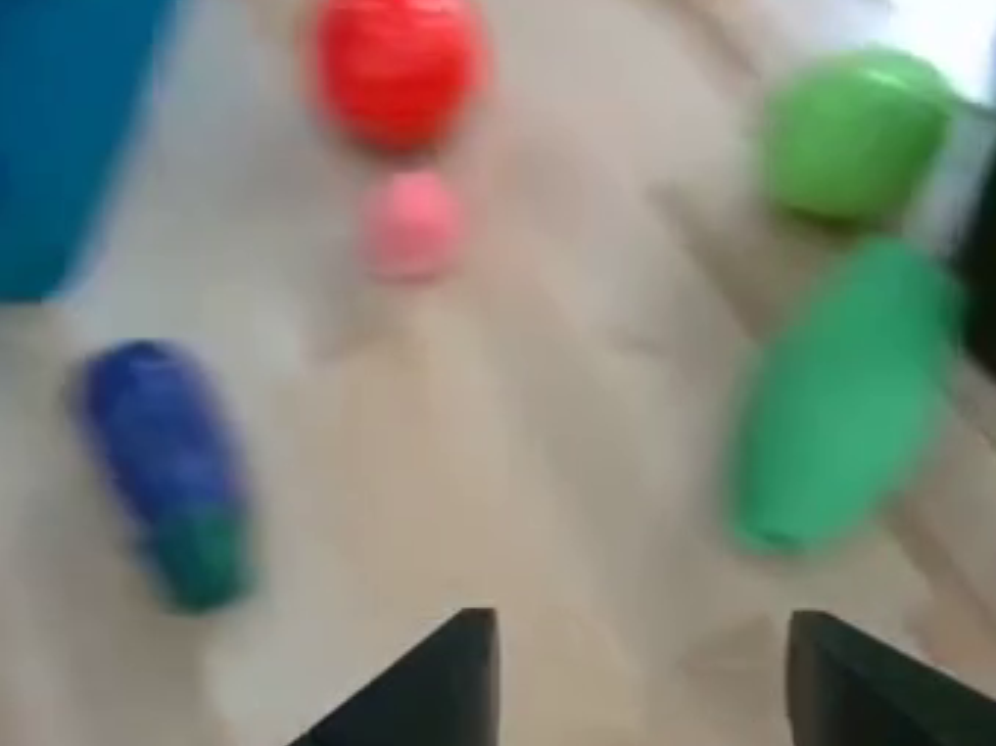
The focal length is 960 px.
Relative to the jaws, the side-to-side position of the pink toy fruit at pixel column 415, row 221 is 6 centimeters to the left.
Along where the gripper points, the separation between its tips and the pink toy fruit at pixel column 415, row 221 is 20 centimeters.
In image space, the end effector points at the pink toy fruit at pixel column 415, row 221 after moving up.
